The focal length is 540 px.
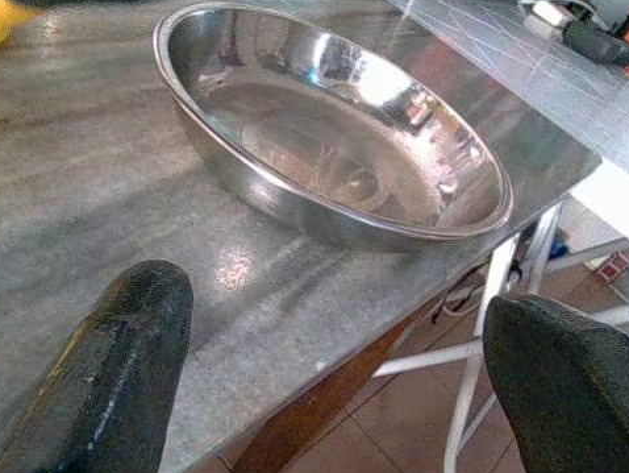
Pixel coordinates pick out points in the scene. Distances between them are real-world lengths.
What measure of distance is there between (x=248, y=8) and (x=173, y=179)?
0.11m

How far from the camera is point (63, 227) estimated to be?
0.499 feet

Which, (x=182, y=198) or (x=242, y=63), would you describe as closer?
(x=182, y=198)

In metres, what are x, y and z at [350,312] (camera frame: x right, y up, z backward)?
(0.012, -0.026, -0.180)

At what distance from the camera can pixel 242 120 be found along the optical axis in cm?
23.2

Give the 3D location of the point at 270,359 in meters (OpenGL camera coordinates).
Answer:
(-0.013, -0.035, -0.150)

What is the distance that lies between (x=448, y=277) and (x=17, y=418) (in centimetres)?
19.3

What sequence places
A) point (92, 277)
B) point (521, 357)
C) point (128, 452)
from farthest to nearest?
point (92, 277)
point (521, 357)
point (128, 452)

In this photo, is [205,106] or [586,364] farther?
[205,106]

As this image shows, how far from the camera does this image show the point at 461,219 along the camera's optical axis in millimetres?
232

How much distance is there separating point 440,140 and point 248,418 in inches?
7.46

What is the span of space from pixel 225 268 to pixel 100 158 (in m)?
0.06

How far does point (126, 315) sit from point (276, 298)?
95 millimetres

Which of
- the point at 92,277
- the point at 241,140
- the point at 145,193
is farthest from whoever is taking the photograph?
the point at 241,140

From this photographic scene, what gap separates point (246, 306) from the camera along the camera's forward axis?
16.0cm

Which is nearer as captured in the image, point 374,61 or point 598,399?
point 598,399

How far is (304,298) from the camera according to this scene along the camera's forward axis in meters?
0.17

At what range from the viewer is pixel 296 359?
15.5 centimetres

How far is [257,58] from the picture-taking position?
0.846 ft

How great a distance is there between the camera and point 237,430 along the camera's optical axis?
0.13 metres

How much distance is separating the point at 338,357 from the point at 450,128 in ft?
0.52

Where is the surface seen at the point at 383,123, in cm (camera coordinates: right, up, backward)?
(3.5, 5.9, -28.2)

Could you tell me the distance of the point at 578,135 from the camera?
1.565 ft
